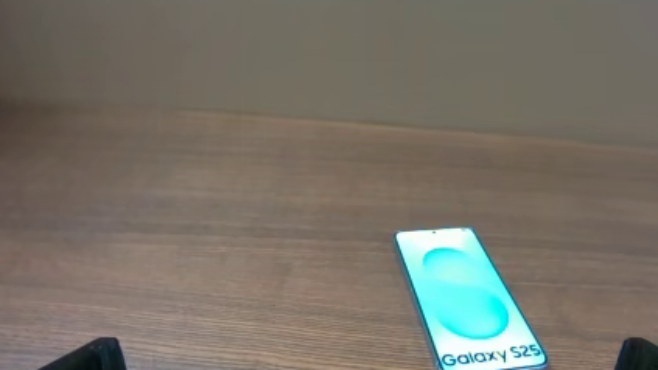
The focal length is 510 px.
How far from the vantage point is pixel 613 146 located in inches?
22.91

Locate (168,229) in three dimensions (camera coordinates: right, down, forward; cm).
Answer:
(-13.2, 3.7, 43.5)

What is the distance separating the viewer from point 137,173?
518 mm

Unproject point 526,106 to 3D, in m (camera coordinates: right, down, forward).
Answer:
(0.237, -0.094, 0.586)

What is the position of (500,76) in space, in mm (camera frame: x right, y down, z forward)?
(200, -126, 573)

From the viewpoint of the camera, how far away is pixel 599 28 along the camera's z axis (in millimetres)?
529

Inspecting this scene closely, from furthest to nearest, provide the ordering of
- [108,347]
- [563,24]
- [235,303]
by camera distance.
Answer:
[563,24] > [235,303] > [108,347]

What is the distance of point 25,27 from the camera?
631mm

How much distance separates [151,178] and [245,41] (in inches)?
7.82

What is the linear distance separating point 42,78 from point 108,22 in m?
0.12

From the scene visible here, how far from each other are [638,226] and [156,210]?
43.5 centimetres

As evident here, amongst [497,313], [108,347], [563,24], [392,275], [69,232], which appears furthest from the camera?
[563,24]

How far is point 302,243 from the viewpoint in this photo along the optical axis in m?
0.42

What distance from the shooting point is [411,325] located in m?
0.34

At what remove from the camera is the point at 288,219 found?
0.45 m

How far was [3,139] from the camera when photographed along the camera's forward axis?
583mm

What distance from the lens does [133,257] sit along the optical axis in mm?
402

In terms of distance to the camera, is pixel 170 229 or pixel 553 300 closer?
pixel 553 300

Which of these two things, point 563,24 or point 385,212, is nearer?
point 385,212

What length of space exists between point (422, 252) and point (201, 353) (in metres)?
0.18

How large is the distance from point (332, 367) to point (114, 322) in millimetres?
147

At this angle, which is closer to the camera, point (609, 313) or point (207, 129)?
point (609, 313)

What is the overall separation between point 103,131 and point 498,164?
449mm
